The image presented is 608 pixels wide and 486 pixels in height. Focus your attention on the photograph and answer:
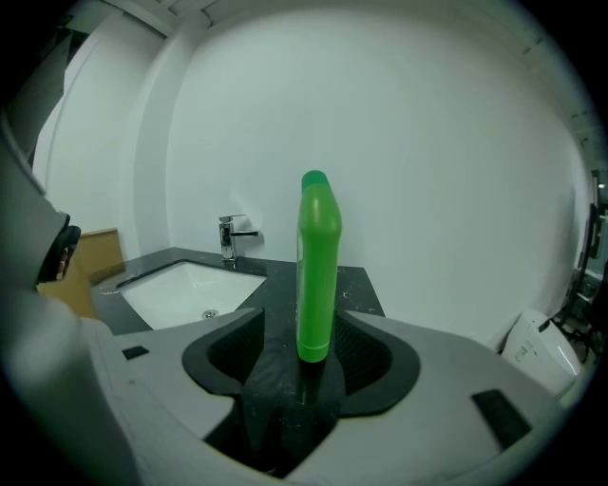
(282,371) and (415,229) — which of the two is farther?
(415,229)

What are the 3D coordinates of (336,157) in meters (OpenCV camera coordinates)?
(0.113, -0.270, 0.415)

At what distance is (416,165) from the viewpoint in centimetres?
35.9

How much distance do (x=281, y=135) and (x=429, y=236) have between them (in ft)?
2.031

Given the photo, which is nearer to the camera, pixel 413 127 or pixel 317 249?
pixel 317 249

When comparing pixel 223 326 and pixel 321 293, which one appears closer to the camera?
pixel 223 326

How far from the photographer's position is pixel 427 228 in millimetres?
390

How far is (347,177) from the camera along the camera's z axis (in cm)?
42.2

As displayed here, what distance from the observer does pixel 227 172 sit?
0.506m

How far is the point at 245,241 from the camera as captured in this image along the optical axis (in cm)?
54.9

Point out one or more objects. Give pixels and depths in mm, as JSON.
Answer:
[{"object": "bottle", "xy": [316, 266], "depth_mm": 118}]

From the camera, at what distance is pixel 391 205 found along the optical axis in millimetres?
406

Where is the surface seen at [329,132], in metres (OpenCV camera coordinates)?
(0.091, -0.358, 0.401)

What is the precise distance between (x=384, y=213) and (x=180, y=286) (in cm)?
68.2

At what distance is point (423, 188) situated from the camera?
369mm

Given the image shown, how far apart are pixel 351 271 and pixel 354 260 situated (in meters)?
0.058

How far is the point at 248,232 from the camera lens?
49.4cm

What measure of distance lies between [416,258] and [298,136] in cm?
58.2
